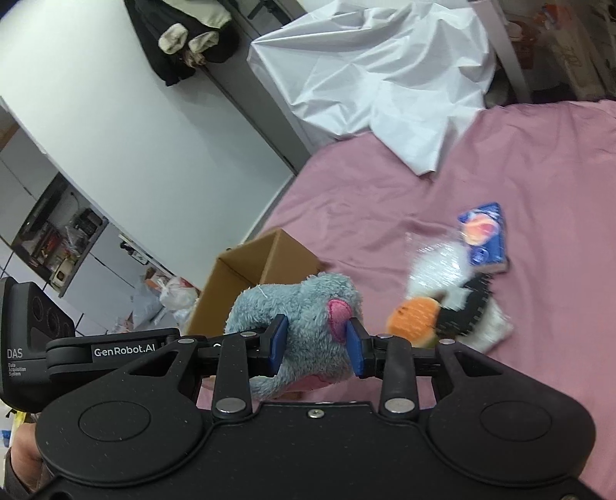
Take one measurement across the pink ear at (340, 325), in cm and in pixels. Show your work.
Actual span ~ 2.2 cm
Edges: (339, 298), (342, 343)
Apparent span = sqrt((342 - 339)**2 + (343 - 298)**2) = 45 px
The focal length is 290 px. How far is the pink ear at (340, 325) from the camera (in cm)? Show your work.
Distance = focal length * actual span / apparent span = 290 * 2.2 / 45 = 14.2 cm
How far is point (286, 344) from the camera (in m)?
0.135
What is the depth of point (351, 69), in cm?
65.5
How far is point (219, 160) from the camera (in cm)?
148.8
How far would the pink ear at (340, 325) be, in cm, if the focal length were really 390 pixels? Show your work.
Distance = focal length * actual span / apparent span = 390 * 2.2 / 45 = 19.1 cm
